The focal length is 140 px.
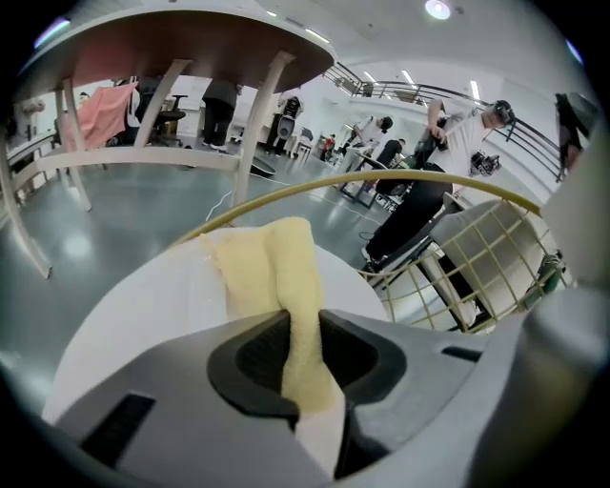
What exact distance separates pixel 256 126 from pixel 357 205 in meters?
2.381

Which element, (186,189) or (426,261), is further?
(186,189)

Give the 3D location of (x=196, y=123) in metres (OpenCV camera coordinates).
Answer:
(-1.923, -2.108, 1.790)

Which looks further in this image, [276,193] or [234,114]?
[234,114]

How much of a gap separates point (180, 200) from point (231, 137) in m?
2.552

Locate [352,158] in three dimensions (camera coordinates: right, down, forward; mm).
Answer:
(894, -1482, 2337)

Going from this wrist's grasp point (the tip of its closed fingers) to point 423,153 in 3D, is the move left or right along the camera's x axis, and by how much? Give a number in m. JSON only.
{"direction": "right", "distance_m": 0.819}

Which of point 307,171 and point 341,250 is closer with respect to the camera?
point 341,250

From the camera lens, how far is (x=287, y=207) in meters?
1.306

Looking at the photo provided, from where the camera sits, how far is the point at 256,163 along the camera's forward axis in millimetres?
1636

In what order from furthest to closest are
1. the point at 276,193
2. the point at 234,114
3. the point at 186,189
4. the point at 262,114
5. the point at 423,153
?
the point at 234,114, the point at 186,189, the point at 423,153, the point at 262,114, the point at 276,193

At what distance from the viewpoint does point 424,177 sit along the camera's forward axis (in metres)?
0.165

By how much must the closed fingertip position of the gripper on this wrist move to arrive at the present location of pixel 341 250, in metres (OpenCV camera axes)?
(0.310, 0.034, 1.046)

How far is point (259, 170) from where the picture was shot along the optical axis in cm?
154.6

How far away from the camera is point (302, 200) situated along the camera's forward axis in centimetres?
156.0

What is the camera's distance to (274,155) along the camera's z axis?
109.52 inches

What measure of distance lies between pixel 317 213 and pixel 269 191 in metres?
0.548

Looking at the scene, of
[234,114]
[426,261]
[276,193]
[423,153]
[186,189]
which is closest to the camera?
[276,193]

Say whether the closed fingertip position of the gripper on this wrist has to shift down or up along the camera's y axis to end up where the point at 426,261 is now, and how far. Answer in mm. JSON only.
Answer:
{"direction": "down", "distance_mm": 46}

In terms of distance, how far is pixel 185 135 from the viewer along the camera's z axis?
1855 millimetres

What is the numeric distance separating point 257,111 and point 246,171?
136 mm

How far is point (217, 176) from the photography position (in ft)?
3.928

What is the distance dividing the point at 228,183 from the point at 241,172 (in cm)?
109.4

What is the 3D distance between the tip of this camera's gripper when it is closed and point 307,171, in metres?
3.030

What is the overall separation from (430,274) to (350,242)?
2.753ft

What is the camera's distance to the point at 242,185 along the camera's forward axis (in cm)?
32.2

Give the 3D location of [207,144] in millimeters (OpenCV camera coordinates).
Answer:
(-1554, -1549, 1810)
